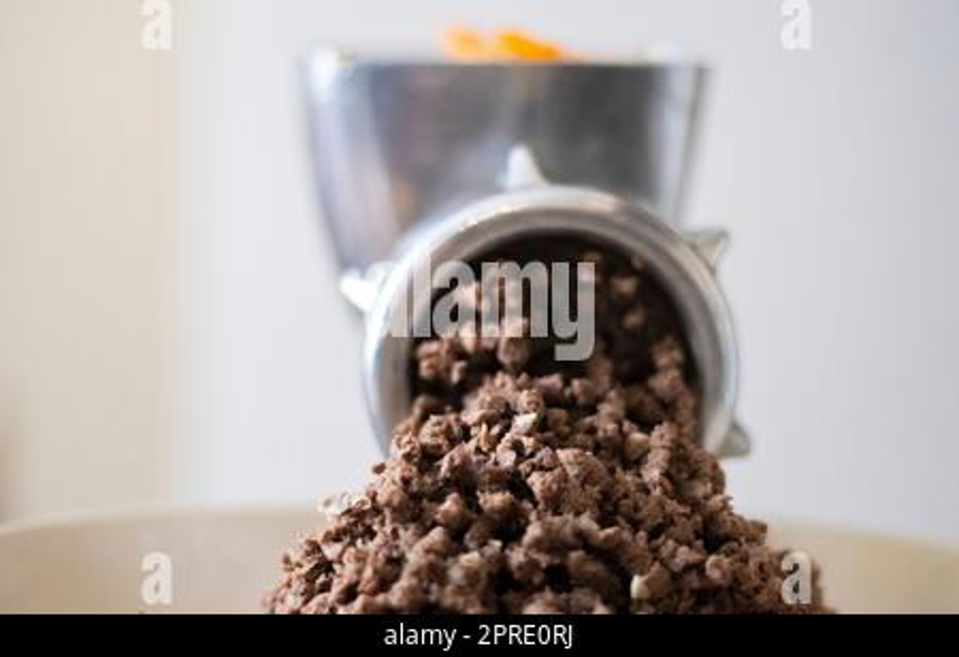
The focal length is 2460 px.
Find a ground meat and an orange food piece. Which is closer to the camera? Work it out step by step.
Ground meat: at (544, 485), depth ≈ 41.8 cm
Orange food piece: at (499, 47), depth ≈ 57.2 cm
Compare the depths: 41.8 < 57.2
Closer: ground meat
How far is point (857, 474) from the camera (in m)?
0.75
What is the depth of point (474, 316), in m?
0.48
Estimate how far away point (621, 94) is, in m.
0.56
